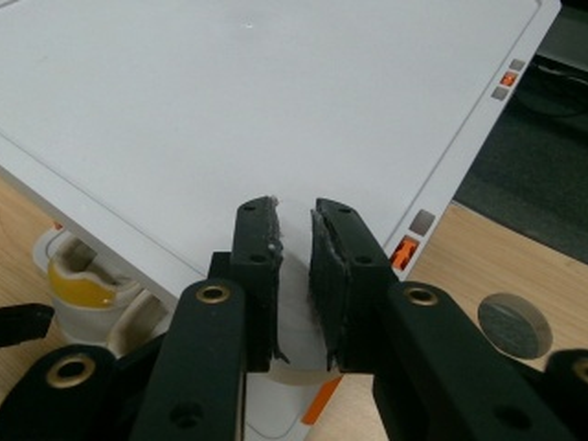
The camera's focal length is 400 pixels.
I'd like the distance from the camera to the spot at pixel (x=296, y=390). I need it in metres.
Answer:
It's roughly 0.244 metres from the lens.
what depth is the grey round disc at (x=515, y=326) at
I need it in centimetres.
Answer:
29.7 centimetres, roughly.
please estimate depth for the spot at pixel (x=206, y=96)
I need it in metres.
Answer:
That's 0.159 metres.
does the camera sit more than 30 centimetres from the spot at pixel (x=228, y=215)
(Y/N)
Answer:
N.
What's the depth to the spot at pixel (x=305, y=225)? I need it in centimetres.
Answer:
10.7 centimetres.
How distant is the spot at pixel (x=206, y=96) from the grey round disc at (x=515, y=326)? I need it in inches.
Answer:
Estimated: 10.5 inches.
